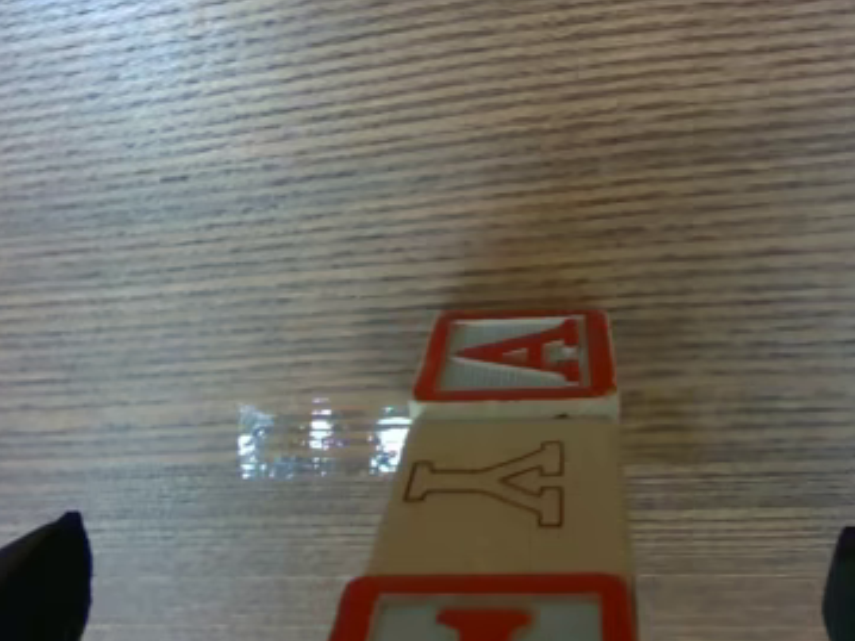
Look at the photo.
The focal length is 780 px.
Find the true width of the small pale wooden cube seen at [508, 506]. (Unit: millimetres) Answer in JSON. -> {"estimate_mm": 28}
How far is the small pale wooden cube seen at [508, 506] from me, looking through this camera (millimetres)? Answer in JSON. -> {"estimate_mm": 92}
